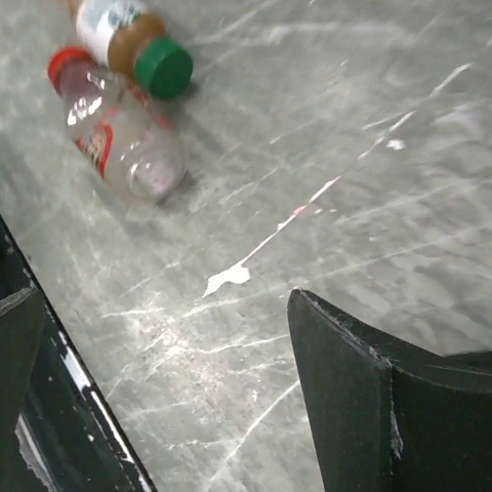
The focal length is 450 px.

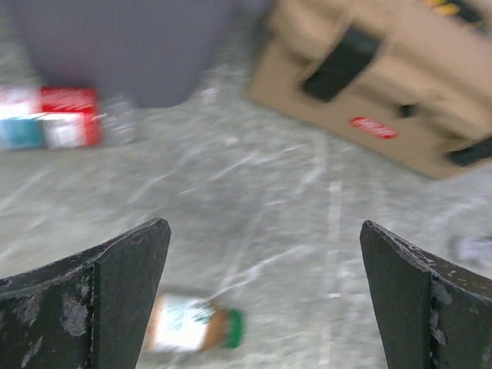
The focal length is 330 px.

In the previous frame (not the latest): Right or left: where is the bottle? left
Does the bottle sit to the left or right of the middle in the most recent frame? left
